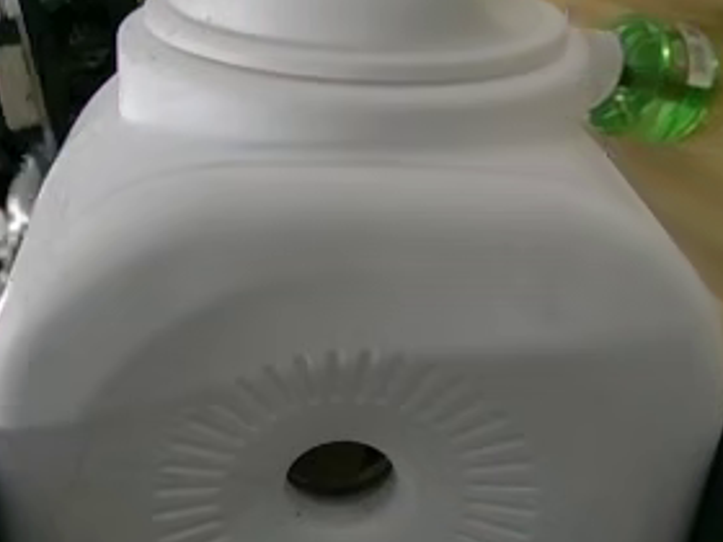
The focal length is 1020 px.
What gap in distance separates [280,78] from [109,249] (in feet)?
0.054

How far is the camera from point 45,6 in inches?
8.76

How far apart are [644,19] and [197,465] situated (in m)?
0.340

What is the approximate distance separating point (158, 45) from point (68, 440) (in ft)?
0.100

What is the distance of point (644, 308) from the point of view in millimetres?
73

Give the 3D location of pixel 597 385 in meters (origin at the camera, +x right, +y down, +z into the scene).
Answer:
(0.017, 0.008, 0.076)

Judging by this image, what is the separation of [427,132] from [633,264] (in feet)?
0.055

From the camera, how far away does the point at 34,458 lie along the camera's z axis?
2.88 inches

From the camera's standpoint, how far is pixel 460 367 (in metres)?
0.074

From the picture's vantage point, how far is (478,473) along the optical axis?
3.12 inches

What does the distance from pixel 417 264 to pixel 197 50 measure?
0.022 m

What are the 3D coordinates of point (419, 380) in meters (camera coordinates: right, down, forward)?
(0.004, 0.008, 0.074)

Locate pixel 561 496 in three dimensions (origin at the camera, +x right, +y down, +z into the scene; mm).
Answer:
(15, 18, 81)

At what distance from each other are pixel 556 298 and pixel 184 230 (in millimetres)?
26

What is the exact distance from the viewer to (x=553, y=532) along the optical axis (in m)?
0.083

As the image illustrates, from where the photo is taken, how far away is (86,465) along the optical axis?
0.074 meters

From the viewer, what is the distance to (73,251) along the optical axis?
0.068 m

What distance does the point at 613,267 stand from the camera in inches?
2.83
